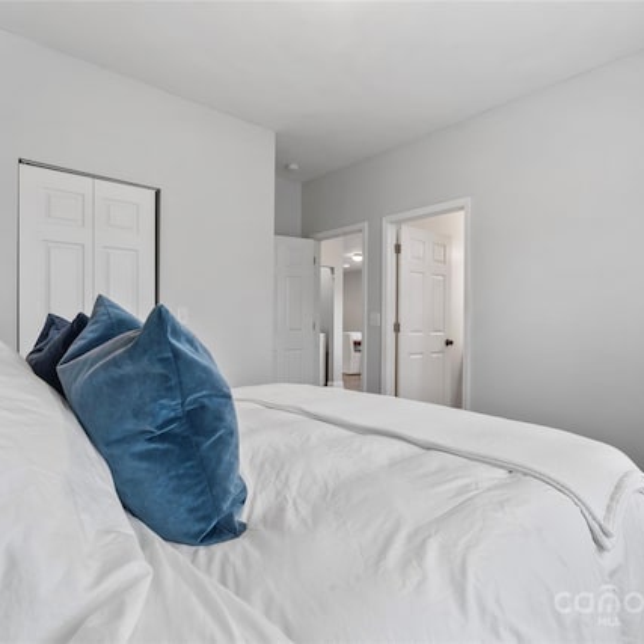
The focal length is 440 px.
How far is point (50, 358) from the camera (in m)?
1.199
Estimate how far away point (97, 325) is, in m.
1.066
